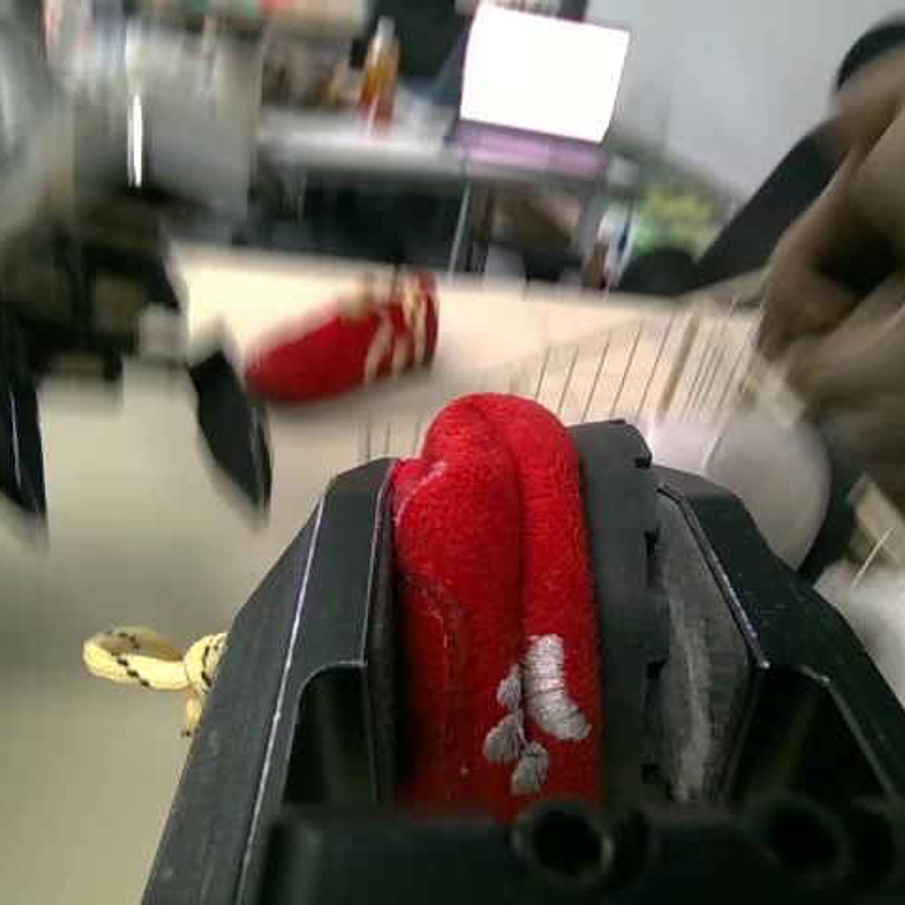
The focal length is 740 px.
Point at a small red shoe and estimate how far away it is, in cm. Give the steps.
Pixel: (379, 330)
Opposite edges: (333, 310), (359, 387)
Span in pixels = √((359 - 333)² + (387 - 310)²) = 81 px
Actual span ≈ 5.7 cm
Depth = focal length · actual span / span in pixels = 740 · 5.7 / 81 = 52.1 cm
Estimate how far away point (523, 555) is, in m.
0.07
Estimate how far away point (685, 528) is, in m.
0.08
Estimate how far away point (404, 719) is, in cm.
7.0
